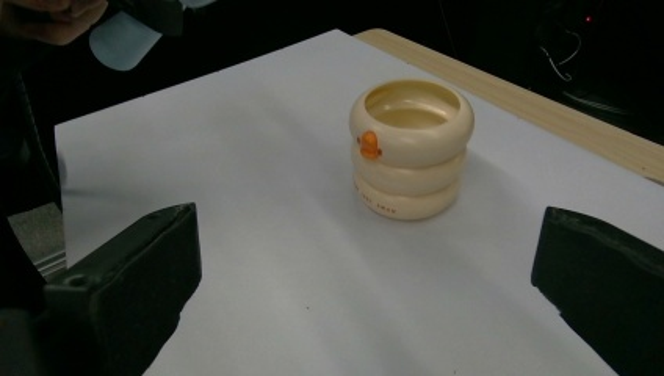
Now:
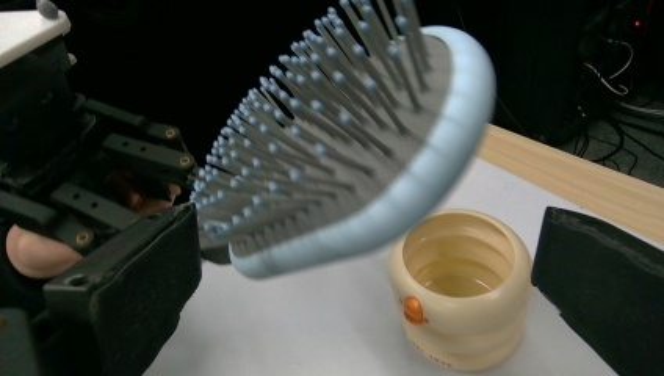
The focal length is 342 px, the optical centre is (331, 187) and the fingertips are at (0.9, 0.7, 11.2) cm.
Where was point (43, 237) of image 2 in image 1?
out of view
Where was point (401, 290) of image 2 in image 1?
[360, 128]
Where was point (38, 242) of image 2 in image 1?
out of view
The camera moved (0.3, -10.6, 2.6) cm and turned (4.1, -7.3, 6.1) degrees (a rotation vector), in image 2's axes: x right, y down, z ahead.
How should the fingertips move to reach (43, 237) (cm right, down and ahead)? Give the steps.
Same point in image 1: out of view, so can't triangulate
Depth by eye ≈ 15.6 cm
Right of the camera ≈ -13.3 cm
Down from the camera ≈ 2.3 cm
Offset = (right, down, depth) - fingertips = (-13.3, 2.3, 15.6) - (0.9, 0.7, 11.2) = (-14.2, 1.6, 4.4) cm
If I closed now, would that point be between the fingertips? no
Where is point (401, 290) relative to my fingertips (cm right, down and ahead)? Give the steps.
Same point in image 1: (360, 128)
Lens distortion: small
Without the rotation = (360, 128) rotated by (-4.1, 7.3, -6.1) degrees = (399, 147)
Parallax in y = 147 - 290 = -143 px
Pixels from centre = 147 - 187 = -40 px
Depth = (focal length · move down - pixels from centre · move ahead) / parallax = (342 · (-10.6) - (-40) · 2.6) / (-143) = (-3625.2 - (-104)) / (-143) = -3521.2 / (-143) = 24.6 cm
Right of the camera = (x - centre x) · depth / focal length = (401 - 331) · 24.6 / 342 = 5.0 cm
Down from the camera = (y - centre y) · depth / focal length = (290 - 187) · 24.6 / 342 = 7.4 cm
Offset = (right, down, depth) - fingertips = (5.0, 7.4, 24.6) - (0.9, 0.7, 11.2) = (4.1, 6.7, 13.4) cm
If I closed now, would that point be between the fingertips? no
